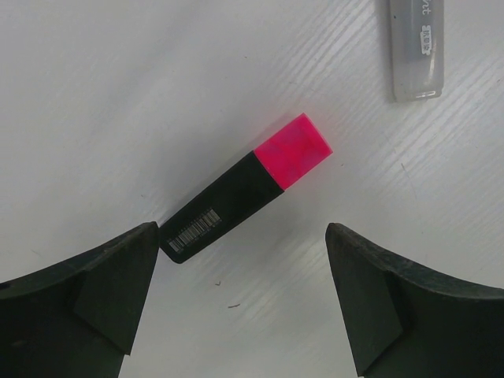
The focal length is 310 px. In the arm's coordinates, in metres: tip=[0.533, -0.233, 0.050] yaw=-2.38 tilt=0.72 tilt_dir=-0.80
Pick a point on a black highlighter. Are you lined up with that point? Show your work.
Black highlighter: at (220, 209)
Where the gripper would land if it went straight down: (243, 219)
Gap right in the image ≈ -0.012 m
Gap up in the image ≈ 0.006 m
Image right, in the arm's axes = (cos(yaw), sin(yaw)) = (cos(-2.38), sin(-2.38)) = (-0.724, -0.690)
Image up, in the arm's axes = (-sin(yaw), cos(yaw)) = (0.690, -0.724)
Move = gap right × image right + gap up × image up = -0.012 × (-0.724, -0.690) + 0.006 × (0.690, -0.724) = (0.013, 0.004) m
Goal = tip + move = (0.533, -0.233) + (0.013, 0.004) = (0.546, -0.229) m
Length of the move = √(0.013² + 0.004²) = 0.014 m
Lined up (within 0.02 m)? 0.014 < 0.02, so yes
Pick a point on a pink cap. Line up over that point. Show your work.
Pink cap: at (293, 150)
Where the gripper would land if it went straight down: (243, 219)
Gap right in the image ≈ 0.025 m
Gap up in the image ≈ 0.037 m
Image right, in the arm's axes = (cos(yaw), sin(yaw)) = (cos(-2.38), sin(-2.38)) = (-0.724, -0.690)
Image up, in the arm's axes = (-sin(yaw), cos(yaw)) = (0.690, -0.724)
Move = gap right × image right + gap up × image up = 0.025 × (-0.724, -0.690) + 0.037 × (0.690, -0.724) = (0.007, -0.044) m
Goal = tip + move = (0.533, -0.233) + (0.007, -0.044) = (0.540, -0.277) m
Length of the move = √(0.007² + (-0.044)²) = 0.045 m
Already lined up (within 0.02 m)? 0.045 ≥ 0.02, so no
